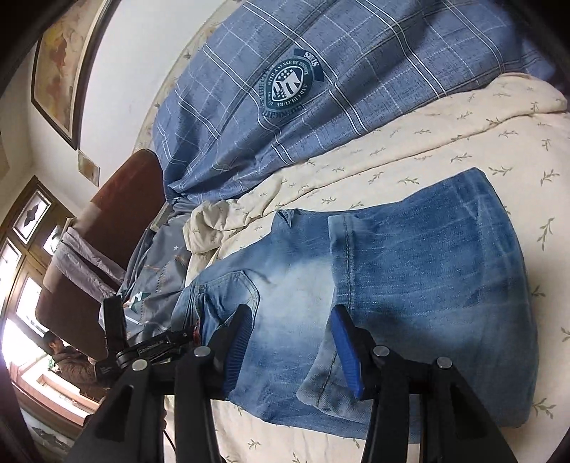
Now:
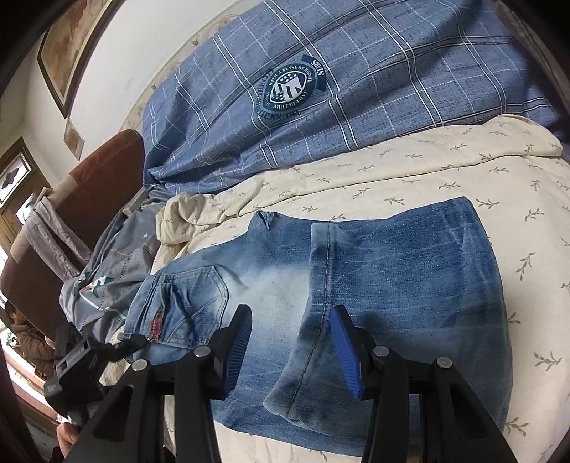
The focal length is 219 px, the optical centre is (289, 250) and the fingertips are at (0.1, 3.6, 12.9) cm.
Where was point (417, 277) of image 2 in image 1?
[436, 257]
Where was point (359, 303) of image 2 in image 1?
[382, 289]
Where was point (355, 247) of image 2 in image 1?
[373, 234]
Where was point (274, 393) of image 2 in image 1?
[305, 384]
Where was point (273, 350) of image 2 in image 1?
[305, 343]
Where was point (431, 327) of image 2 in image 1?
[453, 308]
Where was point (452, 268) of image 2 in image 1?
[470, 244]
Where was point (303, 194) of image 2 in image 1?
[321, 186]
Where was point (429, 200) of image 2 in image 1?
[441, 176]
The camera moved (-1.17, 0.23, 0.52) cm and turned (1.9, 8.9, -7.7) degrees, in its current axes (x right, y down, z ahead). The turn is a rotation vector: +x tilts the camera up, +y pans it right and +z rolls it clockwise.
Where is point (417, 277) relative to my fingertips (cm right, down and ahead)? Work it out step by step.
Same point in image 1: (436, 257)
Lens distortion: too large to triangulate
Depth by eye ≈ 13.7 cm
Right of the camera ≈ 9.2 cm
Down from the camera ≈ 1.9 cm
From the fingertips = (right, down, depth) - fingertips = (9.2, 1.9, 13.7) - (0.1, 3.6, 12.9) = (9.1, -1.7, 0.8) cm
Between the fingers? no
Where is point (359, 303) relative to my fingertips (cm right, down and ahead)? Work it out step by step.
Same point in image 1: (382, 289)
Lens distortion: too large to triangulate
Depth by eye ≈ 15.1 cm
Right of the camera ≈ 5.1 cm
Down from the camera ≈ 3.8 cm
From the fingertips = (right, down, depth) - fingertips = (5.1, 3.8, 15.1) - (0.1, 3.6, 12.9) = (5.0, 0.2, 2.2) cm
Between the fingers? no
